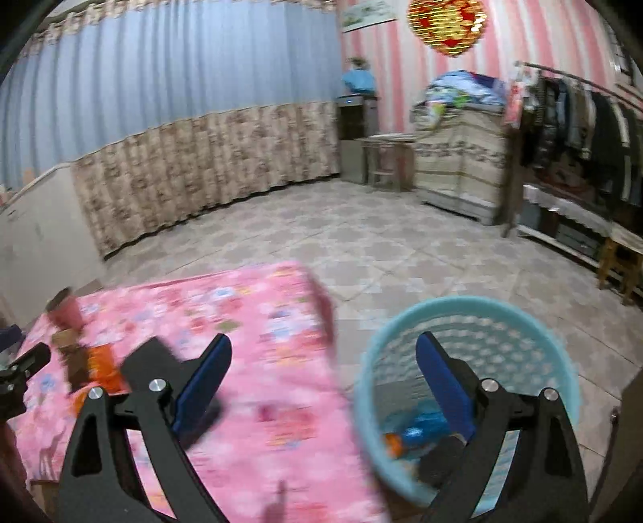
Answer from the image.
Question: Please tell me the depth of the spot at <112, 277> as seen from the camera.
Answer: 53 inches

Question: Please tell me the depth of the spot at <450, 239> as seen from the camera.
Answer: 57 inches

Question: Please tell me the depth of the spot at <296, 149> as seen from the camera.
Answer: 99 inches

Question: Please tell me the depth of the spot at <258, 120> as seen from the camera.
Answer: 84 inches

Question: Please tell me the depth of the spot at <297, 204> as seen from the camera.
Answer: 86 inches

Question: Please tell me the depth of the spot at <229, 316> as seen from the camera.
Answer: 12 inches

